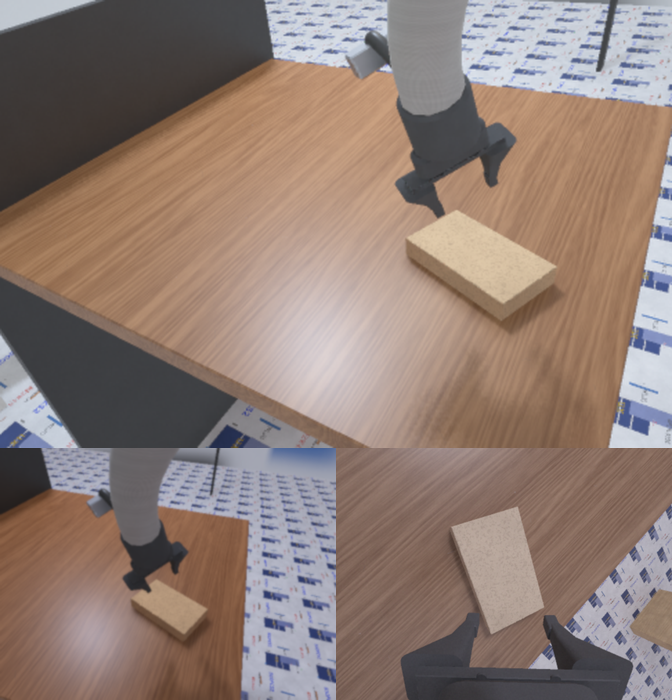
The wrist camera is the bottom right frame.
Quick check: how far is pixel (659, 471) from the box at (498, 567)?
[1] 0.373m [2] 3.479m [3] 0.785m [4] 1.653m
[1] 0.373m
What's the depth to pixel (401, 486)?
[1] 0.203m [2] 0.421m
[1] 0.203m
Pixel (643, 579) or pixel (415, 576), which one's closer?
[1] pixel (415, 576) [2] pixel (643, 579)
[1] pixel (415, 576)
If I'm looking through this camera, how far away is the box at (498, 567)?
[1] 0.122m [2] 0.235m
[2] 0.235m
Pixel (561, 503) — depth?
[1] 0.432m [2] 0.282m
[2] 0.282m
Find the depth of pixel (388, 643).
[1] 0.327m [2] 0.474m [3] 0.226m [4] 0.156m
[3] 0.226m
I want to know how far pixel (667, 546) is from the camera.
[1] 2.836m [2] 0.734m [3] 1.807m [4] 1.152m
[3] 1.807m
